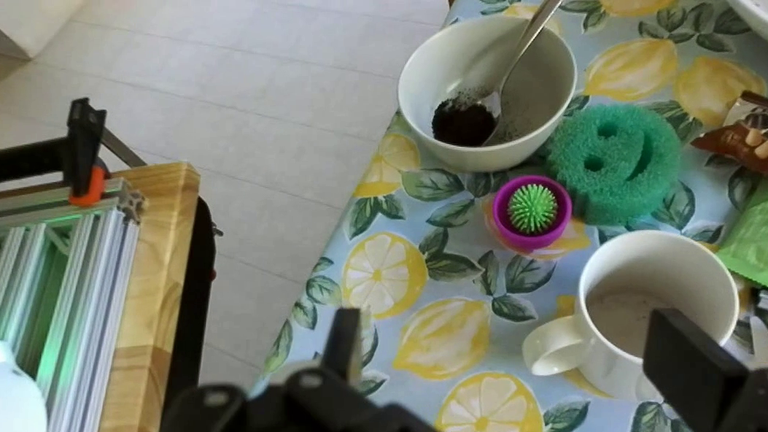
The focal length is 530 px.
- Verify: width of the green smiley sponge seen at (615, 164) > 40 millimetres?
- yes
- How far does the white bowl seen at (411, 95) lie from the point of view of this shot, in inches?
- ~18 inches
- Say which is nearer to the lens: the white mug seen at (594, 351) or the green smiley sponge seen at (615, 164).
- the white mug
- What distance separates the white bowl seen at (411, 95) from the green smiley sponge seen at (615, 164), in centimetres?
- ~18 centimetres
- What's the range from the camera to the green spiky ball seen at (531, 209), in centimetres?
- ~41 centimetres
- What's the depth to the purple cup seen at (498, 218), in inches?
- ~17 inches
